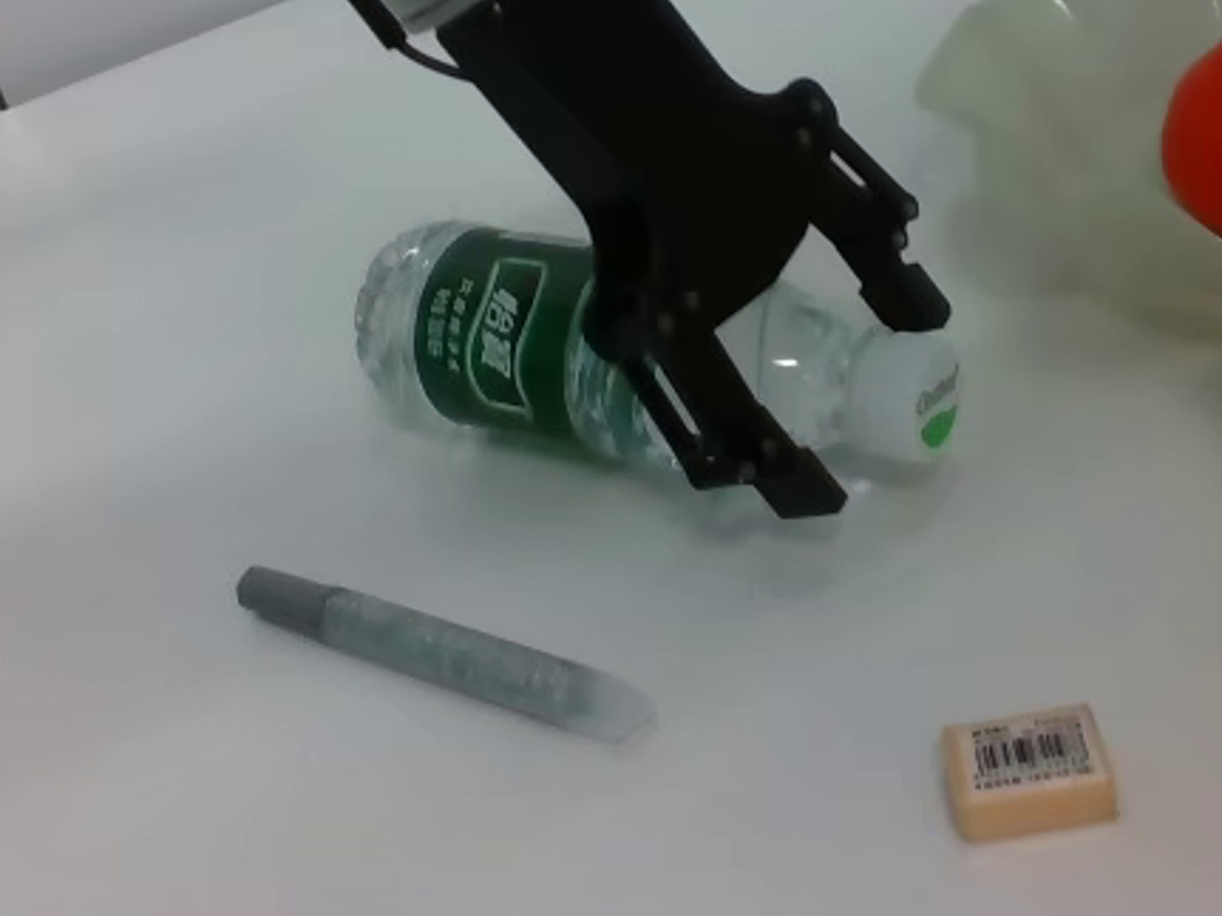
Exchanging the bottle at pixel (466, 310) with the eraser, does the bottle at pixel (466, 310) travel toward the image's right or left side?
right

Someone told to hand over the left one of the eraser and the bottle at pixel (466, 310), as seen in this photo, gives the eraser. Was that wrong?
yes

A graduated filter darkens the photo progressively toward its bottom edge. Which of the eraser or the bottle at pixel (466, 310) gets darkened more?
the eraser

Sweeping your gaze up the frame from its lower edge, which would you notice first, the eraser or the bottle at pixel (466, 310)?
the eraser

